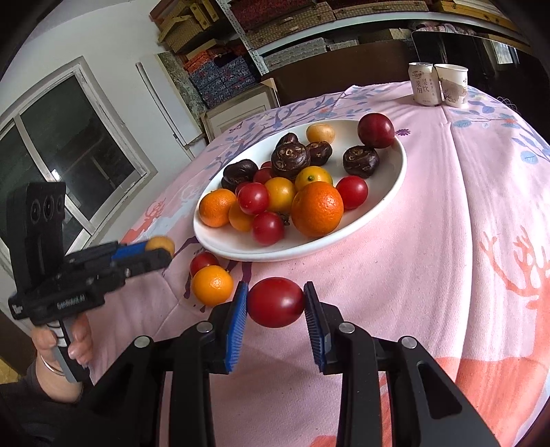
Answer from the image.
What distance separates the cherry tomato at (276, 303) from the camera (meters)? Tell me briefly.
=> That's 0.106 m.
I want the one farther from the camera, the spot at pixel (255, 76) or the tablecloth at (447, 241). Tell me briefly.
=> The spot at pixel (255, 76) is the farther one.
From where the camera stands, is the spot at pixel (185, 349) or the spot at pixel (298, 94) closer? Tell me briefly.
=> The spot at pixel (185, 349), by the look of it.
What's the z-distance of the spot at pixel (435, 171) from the camera (meters)? Tell me briefly.
=> I'd say 0.173 m.
Of the spot at pixel (392, 342) and the spot at pixel (175, 221), which sits deeper in the scene? Tell me briefly.
=> The spot at pixel (175, 221) is further away.
The spot at pixel (211, 217) is how far from the camera (meters)? Tell me briefly.
=> 0.221 m or so.
What distance is there between the tablecloth at (447, 241) and the cherry tomato at (276, 303) (meters)? Tell me briefly.
=> It comes to 0.136 m.
